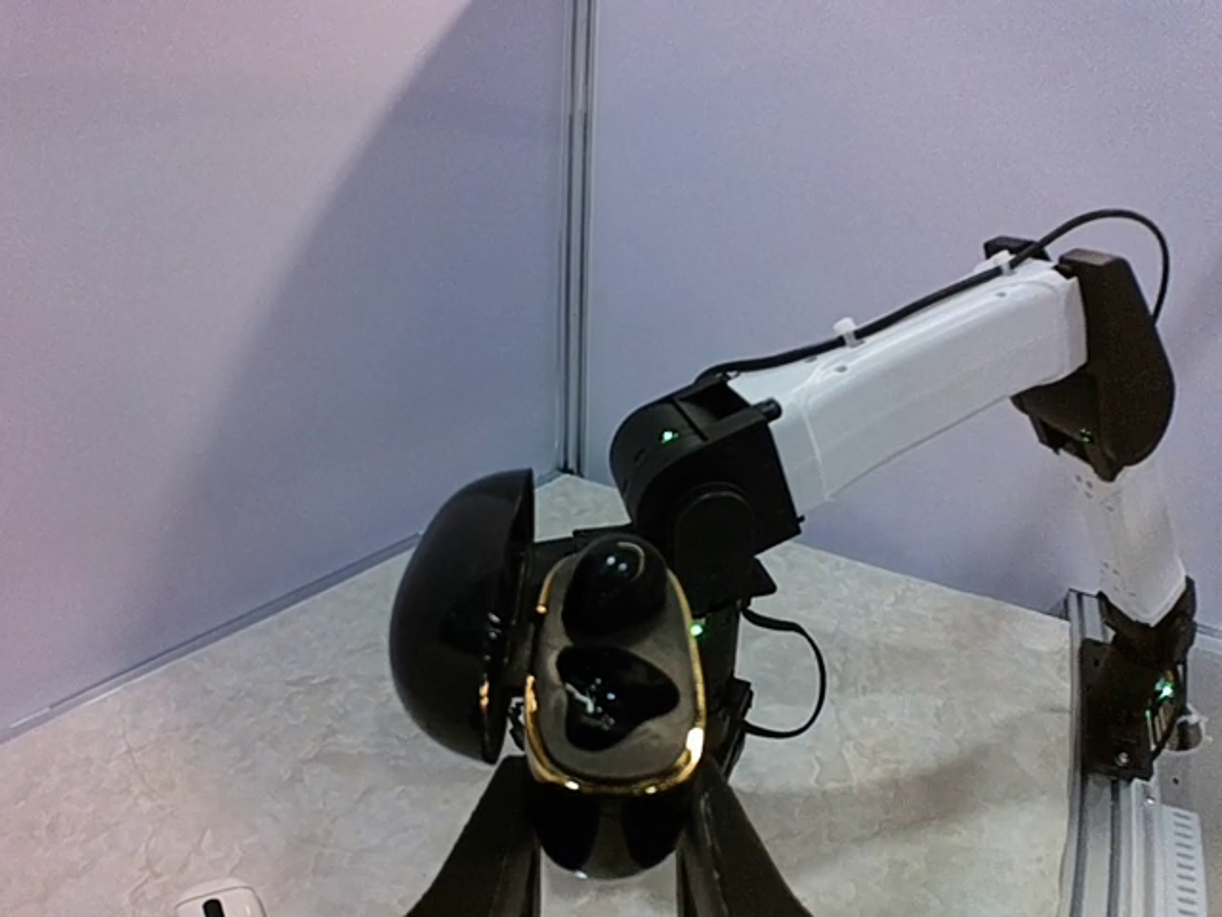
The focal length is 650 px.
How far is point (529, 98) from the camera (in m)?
0.771
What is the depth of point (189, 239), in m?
0.470
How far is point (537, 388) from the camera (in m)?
0.929
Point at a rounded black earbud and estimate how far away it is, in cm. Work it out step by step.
Location: (617, 587)
Opposite edges: (569, 586), (665, 586)
Size in the image = 665 - 569 = 96 px
Actual size ~ 1.4 cm
Depth = focal length * actual size / size in the image = 650 * 1.4 / 96 = 9.5 cm
